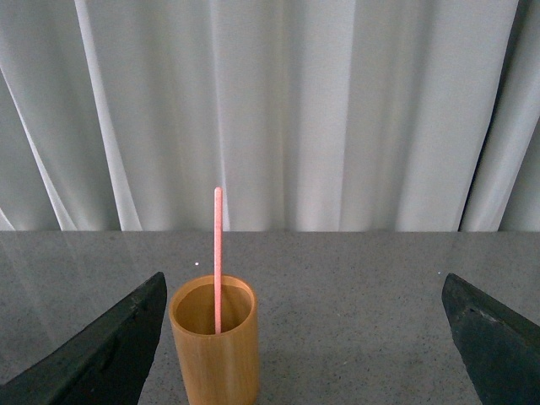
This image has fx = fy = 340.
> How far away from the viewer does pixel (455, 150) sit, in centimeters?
56
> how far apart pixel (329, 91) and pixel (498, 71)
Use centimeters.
25
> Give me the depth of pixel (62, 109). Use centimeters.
55
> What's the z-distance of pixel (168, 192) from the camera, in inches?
24
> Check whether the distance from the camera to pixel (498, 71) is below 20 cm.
no
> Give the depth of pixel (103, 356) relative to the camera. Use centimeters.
7
